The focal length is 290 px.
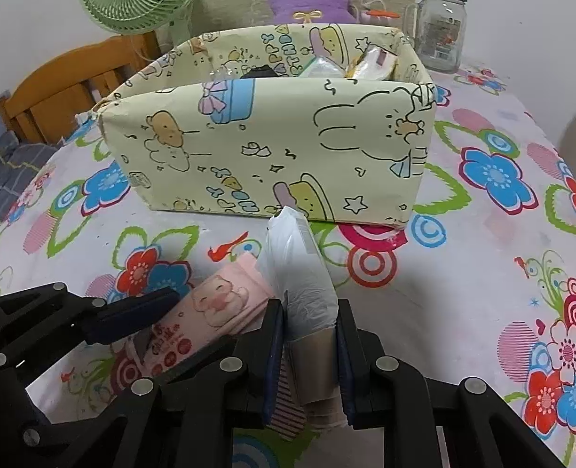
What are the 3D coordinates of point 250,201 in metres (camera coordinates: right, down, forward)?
(-0.023, -0.020, 0.178)

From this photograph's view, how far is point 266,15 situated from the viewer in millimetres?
458

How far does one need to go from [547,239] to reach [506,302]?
78 mm

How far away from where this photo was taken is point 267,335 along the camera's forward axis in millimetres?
94

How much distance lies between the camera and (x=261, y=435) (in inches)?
4.45

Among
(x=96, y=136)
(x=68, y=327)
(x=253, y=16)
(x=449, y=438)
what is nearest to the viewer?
(x=449, y=438)

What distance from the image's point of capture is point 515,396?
0.100m

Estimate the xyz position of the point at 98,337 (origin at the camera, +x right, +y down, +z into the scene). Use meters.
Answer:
(-0.091, 0.048, 0.109)

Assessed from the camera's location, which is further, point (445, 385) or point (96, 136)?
point (96, 136)

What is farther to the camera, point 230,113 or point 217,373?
point 230,113

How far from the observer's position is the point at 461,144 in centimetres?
22.9

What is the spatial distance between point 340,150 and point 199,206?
106 millimetres

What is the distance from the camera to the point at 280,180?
0.520 ft

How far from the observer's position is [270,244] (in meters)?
0.129

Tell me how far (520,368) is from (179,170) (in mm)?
232

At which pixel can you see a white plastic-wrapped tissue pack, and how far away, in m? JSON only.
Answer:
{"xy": [305, 285], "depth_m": 0.111}

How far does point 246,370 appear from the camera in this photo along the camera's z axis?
3.04 inches

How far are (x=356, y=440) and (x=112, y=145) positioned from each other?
0.705ft
